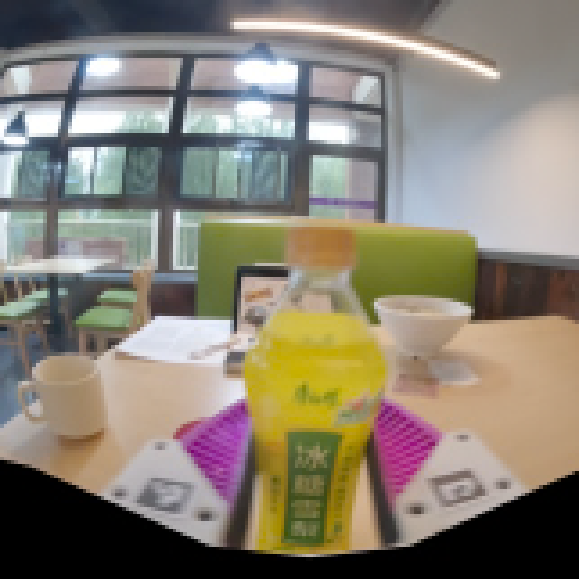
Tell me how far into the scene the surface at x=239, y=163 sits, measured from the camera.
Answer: Around 305 cm.
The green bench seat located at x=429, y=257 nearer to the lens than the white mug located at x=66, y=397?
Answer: No.
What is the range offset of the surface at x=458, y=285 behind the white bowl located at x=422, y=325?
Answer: Roughly 89 cm farther from the camera.
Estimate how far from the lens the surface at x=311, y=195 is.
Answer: Estimated at 322 cm.
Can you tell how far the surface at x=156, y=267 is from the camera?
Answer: I'd estimate 309 cm.
